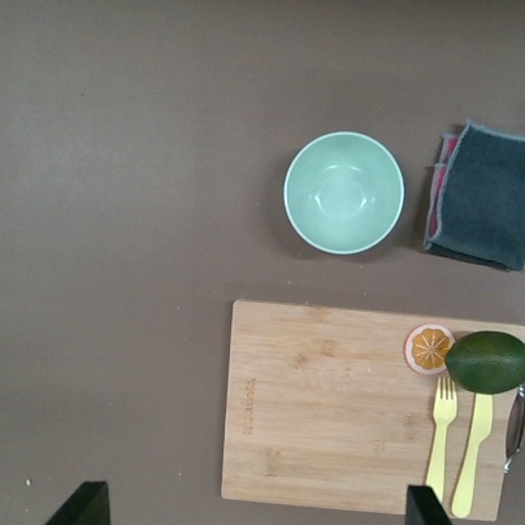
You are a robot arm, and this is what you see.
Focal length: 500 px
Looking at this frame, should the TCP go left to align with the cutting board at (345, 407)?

no

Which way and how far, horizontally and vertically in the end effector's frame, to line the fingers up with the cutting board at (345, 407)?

right by 7.1 centimeters, down by 9.4 centimeters

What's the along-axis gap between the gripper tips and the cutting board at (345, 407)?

approximately 40.3 centimeters

